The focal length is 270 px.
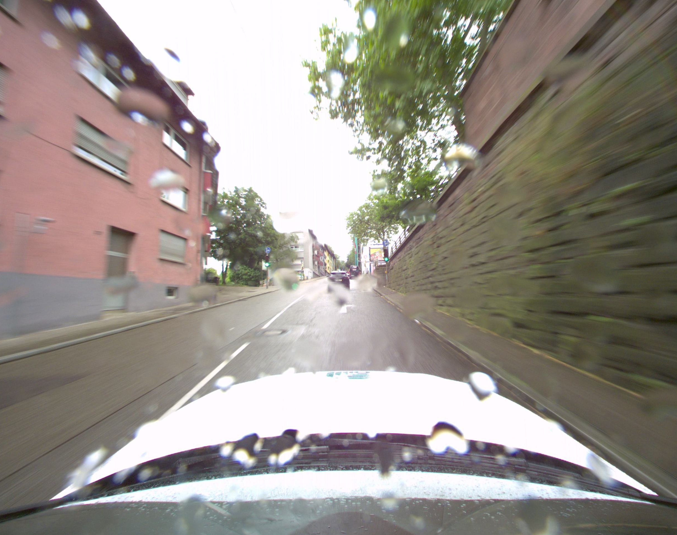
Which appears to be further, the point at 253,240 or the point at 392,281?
the point at 253,240

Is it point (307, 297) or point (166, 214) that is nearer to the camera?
point (166, 214)

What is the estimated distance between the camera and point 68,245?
8.60 meters

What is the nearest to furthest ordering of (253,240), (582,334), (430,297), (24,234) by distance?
(582,334), (24,234), (430,297), (253,240)

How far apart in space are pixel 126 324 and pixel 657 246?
12059mm

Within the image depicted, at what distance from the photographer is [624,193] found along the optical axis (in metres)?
3.34

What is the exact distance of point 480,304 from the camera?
6540 mm

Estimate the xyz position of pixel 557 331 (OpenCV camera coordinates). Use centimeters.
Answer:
(339, 98, 406)

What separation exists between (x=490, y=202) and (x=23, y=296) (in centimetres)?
1260

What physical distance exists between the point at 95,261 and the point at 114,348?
17.1 feet

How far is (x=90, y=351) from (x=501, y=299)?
8.91 metres

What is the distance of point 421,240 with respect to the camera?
43.8 feet

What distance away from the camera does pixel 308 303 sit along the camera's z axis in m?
12.9

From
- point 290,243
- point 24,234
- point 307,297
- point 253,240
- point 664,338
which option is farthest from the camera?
point 290,243

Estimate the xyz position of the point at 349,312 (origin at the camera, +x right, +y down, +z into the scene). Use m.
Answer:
(0.44, 1.69, 10.25)

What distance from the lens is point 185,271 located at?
47.9 ft

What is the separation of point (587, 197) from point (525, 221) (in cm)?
143

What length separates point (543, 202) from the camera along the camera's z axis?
4865 mm

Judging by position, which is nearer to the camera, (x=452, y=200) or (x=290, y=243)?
(x=452, y=200)

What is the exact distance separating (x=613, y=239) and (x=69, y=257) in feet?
43.0

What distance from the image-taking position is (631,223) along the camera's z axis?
322 centimetres

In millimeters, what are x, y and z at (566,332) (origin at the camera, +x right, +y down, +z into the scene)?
(3388, 949, 3912)

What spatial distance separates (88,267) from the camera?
9.22 metres
